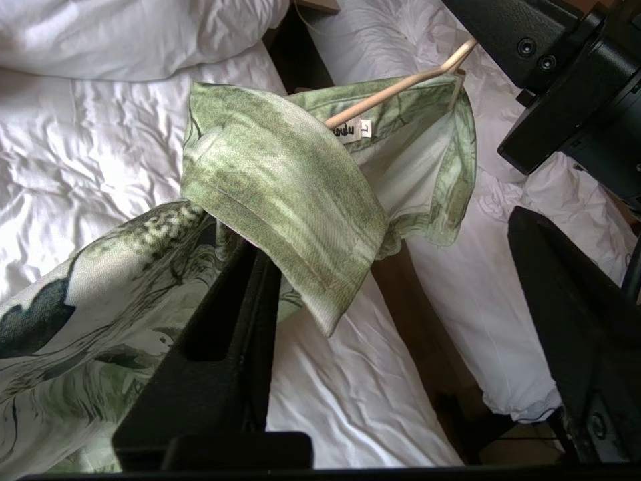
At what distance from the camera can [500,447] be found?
1531mm

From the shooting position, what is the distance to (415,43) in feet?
4.93

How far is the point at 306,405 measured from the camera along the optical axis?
0.68 m

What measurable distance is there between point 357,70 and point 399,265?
29.50 inches

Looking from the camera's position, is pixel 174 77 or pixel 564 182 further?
pixel 564 182

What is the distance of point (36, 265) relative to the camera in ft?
2.04

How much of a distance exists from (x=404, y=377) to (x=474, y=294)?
591 mm

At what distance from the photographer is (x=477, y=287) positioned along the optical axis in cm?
127.9

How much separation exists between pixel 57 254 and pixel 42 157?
181 millimetres

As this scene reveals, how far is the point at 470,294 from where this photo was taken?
129.6 cm

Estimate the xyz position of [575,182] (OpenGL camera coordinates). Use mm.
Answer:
(834, 189, -1332)

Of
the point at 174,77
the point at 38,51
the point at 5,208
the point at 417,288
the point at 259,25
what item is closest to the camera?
the point at 5,208

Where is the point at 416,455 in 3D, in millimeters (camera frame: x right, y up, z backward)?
(166, -370, -717)

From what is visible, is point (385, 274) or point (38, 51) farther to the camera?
point (385, 274)

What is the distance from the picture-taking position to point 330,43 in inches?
65.12

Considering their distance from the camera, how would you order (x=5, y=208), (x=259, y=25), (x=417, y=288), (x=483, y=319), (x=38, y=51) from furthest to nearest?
(x=417, y=288), (x=483, y=319), (x=259, y=25), (x=38, y=51), (x=5, y=208)

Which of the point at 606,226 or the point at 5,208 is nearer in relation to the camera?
the point at 5,208

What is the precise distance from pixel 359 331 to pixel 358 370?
0.07 m

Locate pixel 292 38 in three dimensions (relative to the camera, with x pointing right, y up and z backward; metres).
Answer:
(-0.114, 0.840, -1.808)

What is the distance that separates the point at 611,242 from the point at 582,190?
19.2 cm

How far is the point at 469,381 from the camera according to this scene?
1.58 metres

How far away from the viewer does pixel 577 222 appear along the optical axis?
132.7cm

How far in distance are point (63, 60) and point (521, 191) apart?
4.024ft
